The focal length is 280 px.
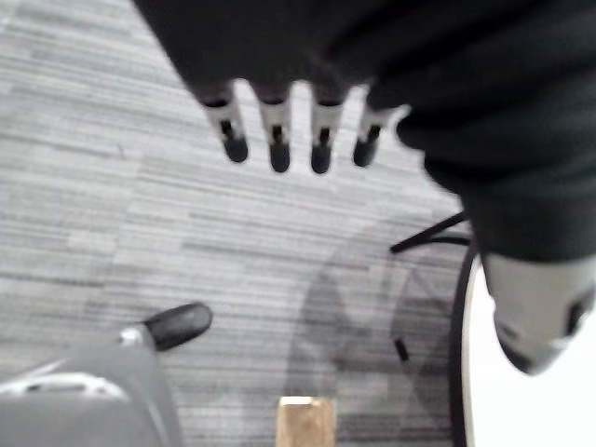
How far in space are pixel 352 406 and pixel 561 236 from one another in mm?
601

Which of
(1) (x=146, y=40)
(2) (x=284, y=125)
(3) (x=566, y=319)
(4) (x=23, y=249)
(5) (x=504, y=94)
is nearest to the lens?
(5) (x=504, y=94)

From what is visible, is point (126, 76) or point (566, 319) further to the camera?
point (126, 76)

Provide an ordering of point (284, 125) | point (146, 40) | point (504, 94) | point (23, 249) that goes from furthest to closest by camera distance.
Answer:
1. point (146, 40)
2. point (23, 249)
3. point (284, 125)
4. point (504, 94)

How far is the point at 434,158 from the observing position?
0.222 feet

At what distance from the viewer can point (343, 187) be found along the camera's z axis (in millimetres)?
730

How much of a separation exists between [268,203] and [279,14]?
0.605 meters

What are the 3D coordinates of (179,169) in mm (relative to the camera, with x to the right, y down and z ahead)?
(-277, -136, 617)

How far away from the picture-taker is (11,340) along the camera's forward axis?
1.519ft

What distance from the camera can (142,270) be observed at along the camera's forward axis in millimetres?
540

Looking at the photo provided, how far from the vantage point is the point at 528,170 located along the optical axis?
5.3 cm

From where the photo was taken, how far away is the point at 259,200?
0.647 m

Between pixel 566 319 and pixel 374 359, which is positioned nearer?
pixel 566 319

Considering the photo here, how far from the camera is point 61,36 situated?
2.112 ft

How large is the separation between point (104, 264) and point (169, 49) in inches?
23.08

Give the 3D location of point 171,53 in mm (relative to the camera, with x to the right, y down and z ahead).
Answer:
(-32, -43, 67)

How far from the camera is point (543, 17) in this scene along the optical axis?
36 mm

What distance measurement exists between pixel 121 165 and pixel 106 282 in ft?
0.795

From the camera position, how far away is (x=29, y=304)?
0.485 meters

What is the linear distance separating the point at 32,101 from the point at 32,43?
163mm

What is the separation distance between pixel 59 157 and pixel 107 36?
13.44 inches

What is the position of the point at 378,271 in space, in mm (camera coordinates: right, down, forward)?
(174, 95, 676)

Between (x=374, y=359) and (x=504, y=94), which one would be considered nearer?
(x=504, y=94)
